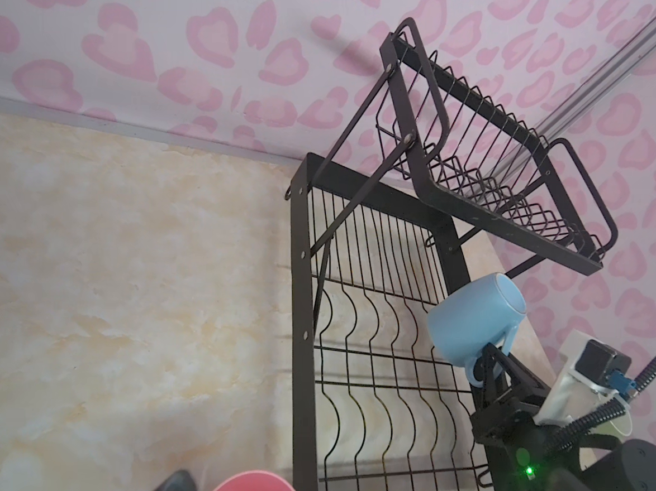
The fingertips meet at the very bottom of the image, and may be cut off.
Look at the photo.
Q: left or right of the jaws: the mug
Answer in JSON.
A: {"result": "right"}
Q: How far ahead of your fingertips is the mug, counting only the way the gripper faces, in m? Answer in JSON.
A: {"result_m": 0.311}
